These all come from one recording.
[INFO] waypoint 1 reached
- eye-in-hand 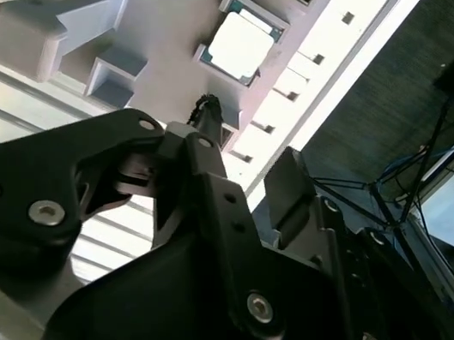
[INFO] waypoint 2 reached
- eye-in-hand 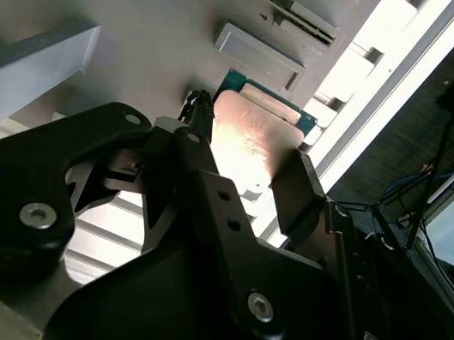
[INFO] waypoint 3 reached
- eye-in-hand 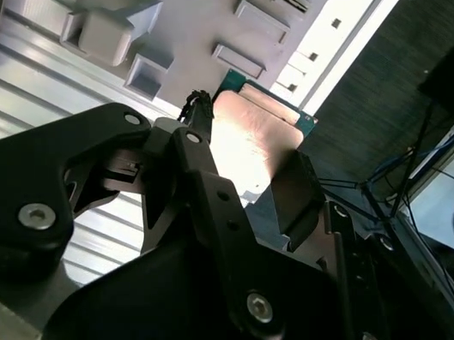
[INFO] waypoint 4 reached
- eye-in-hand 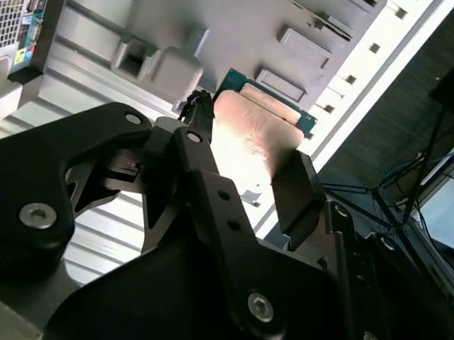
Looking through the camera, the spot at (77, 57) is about 14.3 inches away.
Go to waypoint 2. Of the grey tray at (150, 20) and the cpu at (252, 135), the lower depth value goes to the cpu.
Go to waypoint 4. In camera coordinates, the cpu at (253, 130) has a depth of 6.0 inches.
